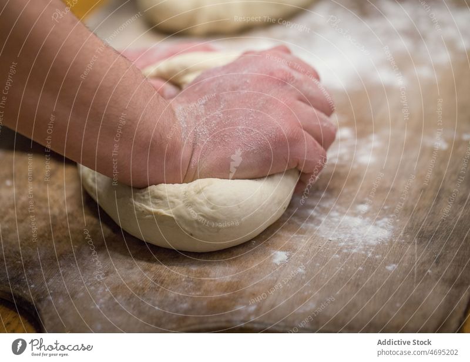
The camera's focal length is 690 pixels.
- Compute the depth of the round dough ball at x=197, y=198 in camera coordinates. (in centimeters)
- about 51.7 cm
- depth of the surface at x=251, y=228
(in centimeters)
- about 53.3 cm
- depth of the surface at x=4, y=83
(in centimeters)
- about 47.2 cm
- What's the depth to the surface at x=338, y=150 (centimeters)?
- about 64.0 cm
